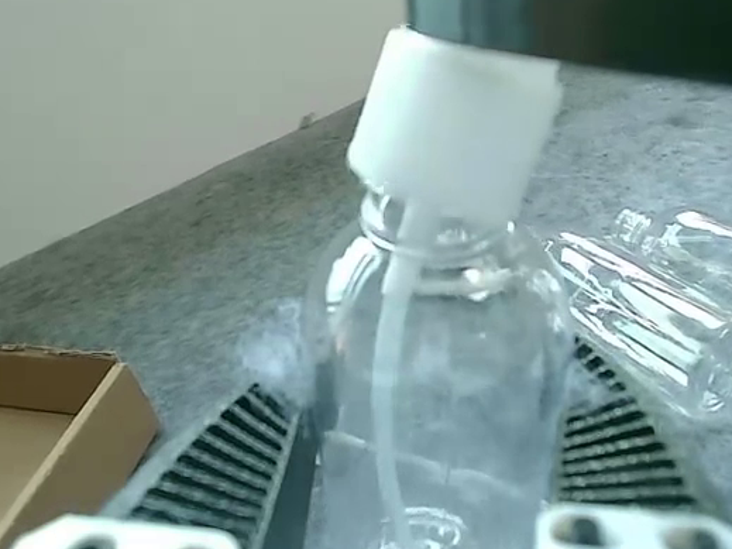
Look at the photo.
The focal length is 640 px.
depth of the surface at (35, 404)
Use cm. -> I'd estimate 32.3 centimeters.
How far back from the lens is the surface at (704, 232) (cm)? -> Estimated at 31.6 centimeters.
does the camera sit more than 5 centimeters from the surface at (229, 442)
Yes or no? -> Yes
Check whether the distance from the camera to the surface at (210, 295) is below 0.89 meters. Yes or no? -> Yes
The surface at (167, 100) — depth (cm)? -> Somewhere near 43.8 centimeters.
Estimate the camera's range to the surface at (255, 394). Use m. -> Close to 0.109 meters.
